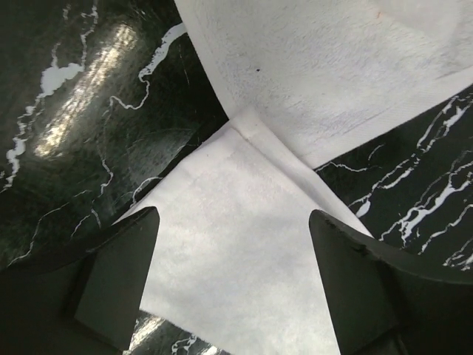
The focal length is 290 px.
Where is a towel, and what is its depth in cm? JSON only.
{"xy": [233, 277], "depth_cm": 24.9}
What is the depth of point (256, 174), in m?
0.210
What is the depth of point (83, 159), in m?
0.190
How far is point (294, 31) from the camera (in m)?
0.172
